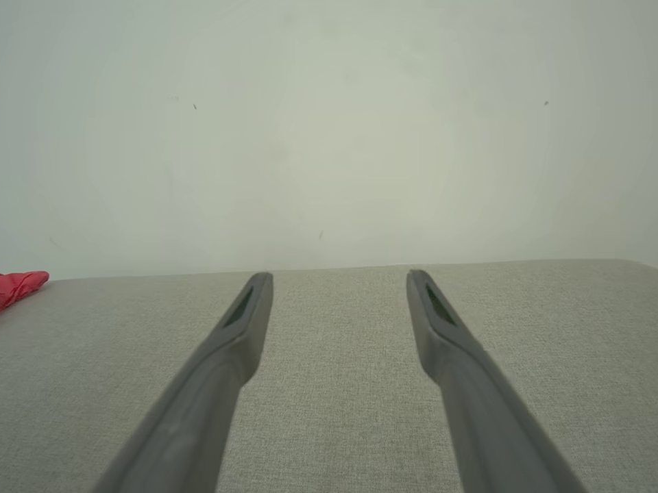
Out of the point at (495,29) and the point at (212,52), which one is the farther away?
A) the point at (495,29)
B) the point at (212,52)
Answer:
B
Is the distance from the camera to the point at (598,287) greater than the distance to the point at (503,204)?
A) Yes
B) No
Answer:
B
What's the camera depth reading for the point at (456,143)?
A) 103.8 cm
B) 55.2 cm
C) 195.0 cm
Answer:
B
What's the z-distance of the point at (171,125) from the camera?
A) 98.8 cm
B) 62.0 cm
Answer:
B
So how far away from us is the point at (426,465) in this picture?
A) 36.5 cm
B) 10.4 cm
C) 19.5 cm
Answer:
C
